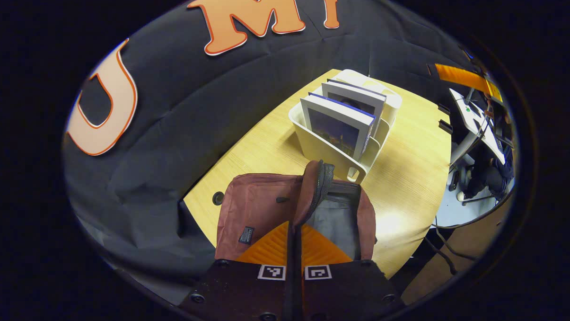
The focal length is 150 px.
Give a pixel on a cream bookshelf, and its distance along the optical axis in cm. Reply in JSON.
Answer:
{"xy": [328, 152], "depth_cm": 35.9}

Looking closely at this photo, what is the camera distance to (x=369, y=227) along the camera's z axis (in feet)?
0.98

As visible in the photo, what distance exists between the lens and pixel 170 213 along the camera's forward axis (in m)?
0.41

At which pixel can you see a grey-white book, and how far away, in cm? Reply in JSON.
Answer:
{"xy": [354, 97], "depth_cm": 30.1}

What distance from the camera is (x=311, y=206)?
14.4 cm

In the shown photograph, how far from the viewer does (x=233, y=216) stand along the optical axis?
1.129 ft

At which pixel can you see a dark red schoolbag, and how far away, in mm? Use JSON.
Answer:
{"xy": [256, 208], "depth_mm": 355}

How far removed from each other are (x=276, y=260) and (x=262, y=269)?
0.02m

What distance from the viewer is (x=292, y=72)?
1.768ft

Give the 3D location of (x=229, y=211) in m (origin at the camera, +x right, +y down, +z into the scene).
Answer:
(-0.145, 0.148, 0.351)

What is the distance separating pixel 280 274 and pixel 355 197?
344mm

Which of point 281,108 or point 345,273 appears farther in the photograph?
point 281,108

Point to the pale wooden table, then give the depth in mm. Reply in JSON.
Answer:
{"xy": [403, 166], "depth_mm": 389}

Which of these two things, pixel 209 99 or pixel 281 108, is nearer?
pixel 209 99

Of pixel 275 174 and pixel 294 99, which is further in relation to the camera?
pixel 294 99

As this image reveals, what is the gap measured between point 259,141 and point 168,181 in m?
0.39

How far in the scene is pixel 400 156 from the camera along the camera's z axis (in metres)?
0.41

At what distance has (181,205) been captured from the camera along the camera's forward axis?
0.51 m

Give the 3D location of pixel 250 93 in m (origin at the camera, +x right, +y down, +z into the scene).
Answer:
(-0.118, -0.259, 0.460)

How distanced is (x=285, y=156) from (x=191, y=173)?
35.5 centimetres

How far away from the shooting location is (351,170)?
0.35m

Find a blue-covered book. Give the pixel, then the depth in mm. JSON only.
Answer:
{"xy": [337, 127], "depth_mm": 297}
